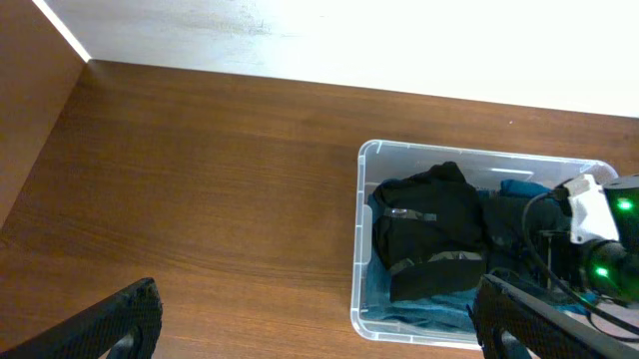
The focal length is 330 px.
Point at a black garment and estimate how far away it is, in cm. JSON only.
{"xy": [431, 230], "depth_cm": 45.3}
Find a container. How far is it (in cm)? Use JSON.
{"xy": [389, 160], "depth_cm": 52.9}
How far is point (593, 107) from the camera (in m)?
0.672
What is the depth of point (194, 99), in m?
0.681
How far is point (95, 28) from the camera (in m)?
0.635
